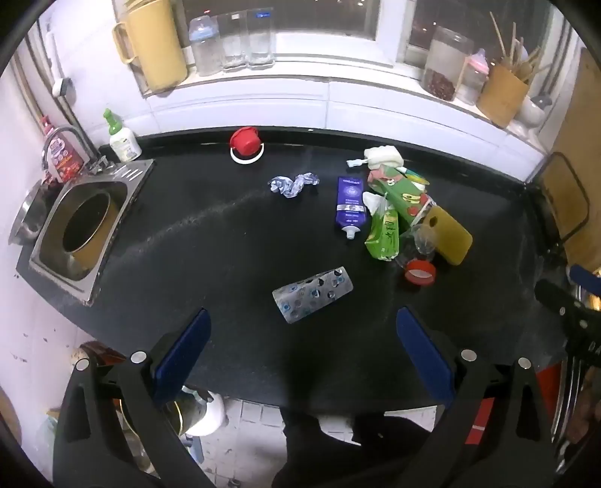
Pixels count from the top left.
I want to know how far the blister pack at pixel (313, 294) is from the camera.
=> 12.8 inches
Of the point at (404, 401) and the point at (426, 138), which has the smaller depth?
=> the point at (404, 401)
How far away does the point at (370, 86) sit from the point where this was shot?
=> 14.2 inches
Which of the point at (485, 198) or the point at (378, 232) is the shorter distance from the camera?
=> the point at (378, 232)
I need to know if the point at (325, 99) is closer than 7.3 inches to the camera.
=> no
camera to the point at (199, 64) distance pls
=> 14.3 inches
